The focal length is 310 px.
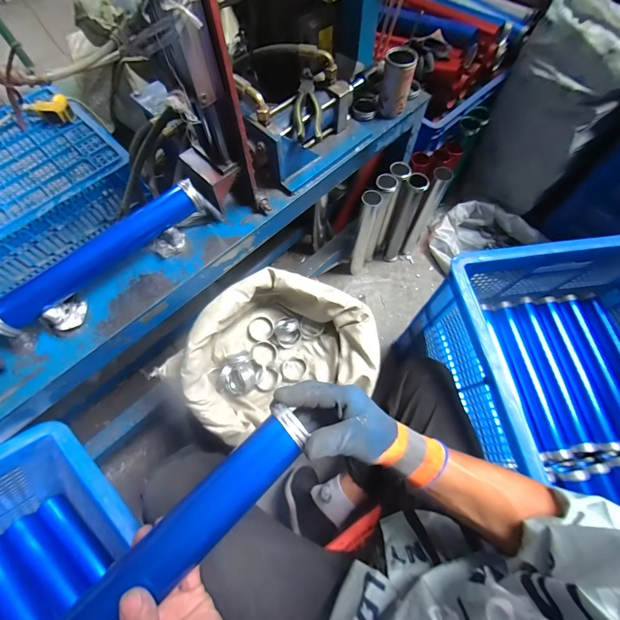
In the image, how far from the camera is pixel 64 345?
0.493 m

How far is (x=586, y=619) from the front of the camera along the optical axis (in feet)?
0.727

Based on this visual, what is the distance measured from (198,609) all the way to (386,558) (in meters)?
0.259

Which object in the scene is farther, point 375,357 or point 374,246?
point 374,246

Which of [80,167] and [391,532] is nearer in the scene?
[391,532]

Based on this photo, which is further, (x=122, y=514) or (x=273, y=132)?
(x=273, y=132)

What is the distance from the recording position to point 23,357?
48.6cm

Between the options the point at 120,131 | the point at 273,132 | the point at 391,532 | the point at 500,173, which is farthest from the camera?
the point at 120,131

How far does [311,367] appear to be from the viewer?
673 mm

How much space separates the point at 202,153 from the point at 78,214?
54.4 centimetres

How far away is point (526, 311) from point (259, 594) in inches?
31.22

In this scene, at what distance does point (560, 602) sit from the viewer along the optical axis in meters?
0.243

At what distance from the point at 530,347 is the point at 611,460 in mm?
262

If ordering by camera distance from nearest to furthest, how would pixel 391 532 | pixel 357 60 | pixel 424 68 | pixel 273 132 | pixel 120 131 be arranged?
pixel 391 532
pixel 273 132
pixel 357 60
pixel 424 68
pixel 120 131

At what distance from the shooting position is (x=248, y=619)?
0.385 meters

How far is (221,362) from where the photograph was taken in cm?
68.0

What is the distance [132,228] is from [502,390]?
663mm

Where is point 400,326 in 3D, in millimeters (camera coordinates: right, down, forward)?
(301, 55, 1020)

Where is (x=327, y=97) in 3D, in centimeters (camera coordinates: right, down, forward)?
(3.6, -42.5, 61.0)

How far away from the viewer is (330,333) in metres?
0.687

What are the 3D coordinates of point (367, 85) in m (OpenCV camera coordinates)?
(0.127, -0.498, 0.678)

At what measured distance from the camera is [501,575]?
0.335 meters

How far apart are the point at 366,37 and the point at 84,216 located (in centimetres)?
84.0
